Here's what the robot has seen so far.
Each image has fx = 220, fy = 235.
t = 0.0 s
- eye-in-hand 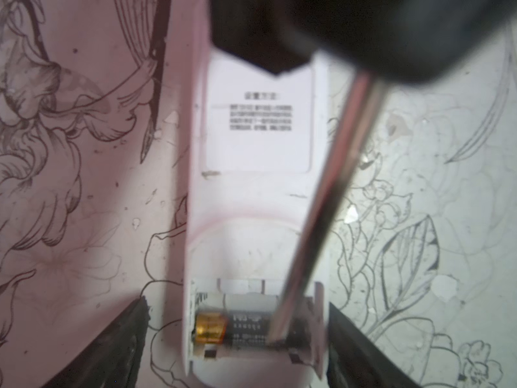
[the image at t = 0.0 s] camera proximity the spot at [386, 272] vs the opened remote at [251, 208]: The opened remote at [251, 208].
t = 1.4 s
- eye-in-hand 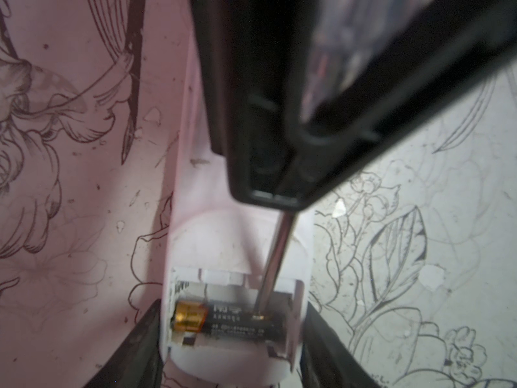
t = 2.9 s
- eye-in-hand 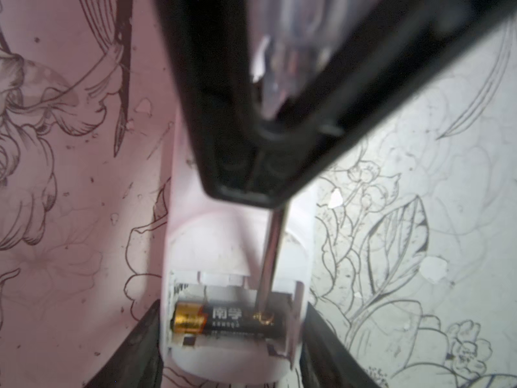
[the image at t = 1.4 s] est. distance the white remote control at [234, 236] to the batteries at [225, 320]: 1.4 inches.
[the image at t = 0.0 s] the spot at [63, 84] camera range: 3.5 inches.
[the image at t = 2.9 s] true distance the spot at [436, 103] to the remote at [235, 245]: 4.1 inches.
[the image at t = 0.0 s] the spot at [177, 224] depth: 3.8 inches.
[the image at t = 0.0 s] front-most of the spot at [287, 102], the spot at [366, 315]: The spot at [287, 102].
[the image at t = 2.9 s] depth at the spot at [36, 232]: 3.4 inches.
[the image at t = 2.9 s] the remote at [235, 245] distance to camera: 3.1 inches.
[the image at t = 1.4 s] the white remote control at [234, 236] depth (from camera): 3.1 inches.
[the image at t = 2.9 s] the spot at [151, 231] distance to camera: 3.7 inches.
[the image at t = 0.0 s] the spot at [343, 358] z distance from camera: 3.2 inches.
